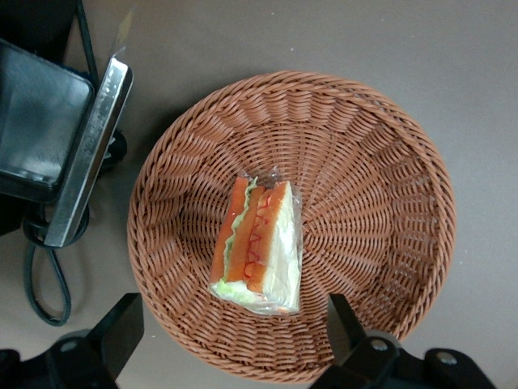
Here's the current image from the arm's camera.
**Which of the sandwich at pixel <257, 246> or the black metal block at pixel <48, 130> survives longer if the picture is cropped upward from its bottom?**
the black metal block

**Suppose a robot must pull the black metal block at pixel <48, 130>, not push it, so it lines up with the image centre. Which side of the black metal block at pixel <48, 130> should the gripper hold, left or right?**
right

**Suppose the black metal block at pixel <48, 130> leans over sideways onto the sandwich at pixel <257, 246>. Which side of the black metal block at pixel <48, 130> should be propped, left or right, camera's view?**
right

